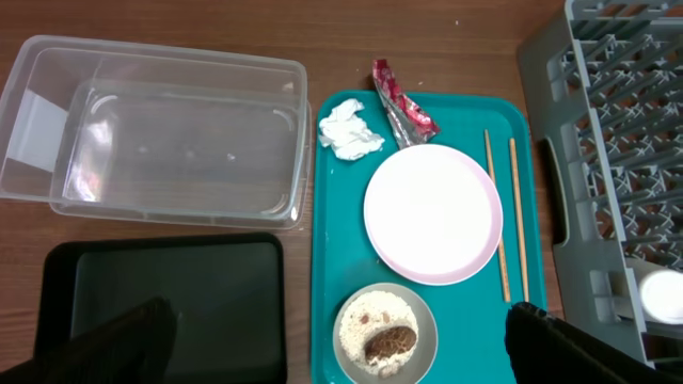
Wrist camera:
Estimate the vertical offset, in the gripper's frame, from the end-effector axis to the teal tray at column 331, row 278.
down by 22.4 cm

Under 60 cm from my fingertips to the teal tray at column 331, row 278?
yes

